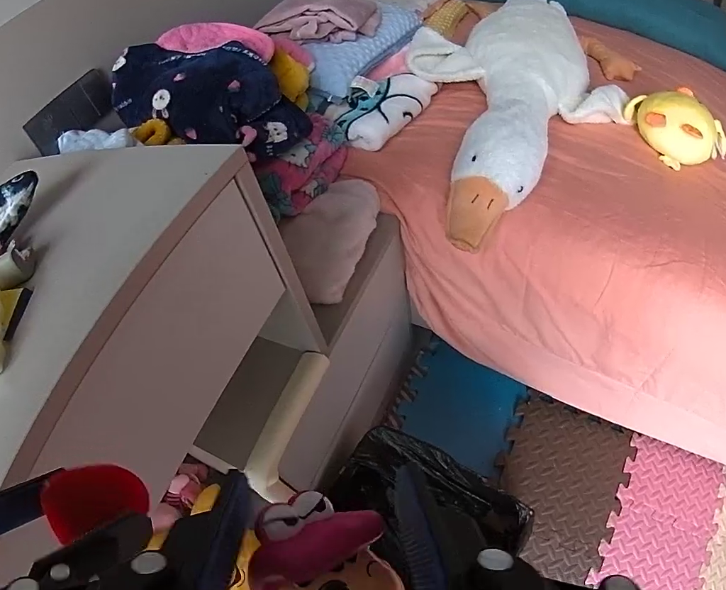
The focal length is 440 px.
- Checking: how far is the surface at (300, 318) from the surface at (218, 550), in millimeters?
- 435 millimeters.
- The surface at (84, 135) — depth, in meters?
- 0.582 meters.
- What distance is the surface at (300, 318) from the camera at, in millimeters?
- 510 millimeters.
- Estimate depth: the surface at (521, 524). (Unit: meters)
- 0.572 meters.
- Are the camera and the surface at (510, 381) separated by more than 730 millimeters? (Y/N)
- Y.
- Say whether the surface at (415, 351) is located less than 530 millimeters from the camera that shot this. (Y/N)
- N.
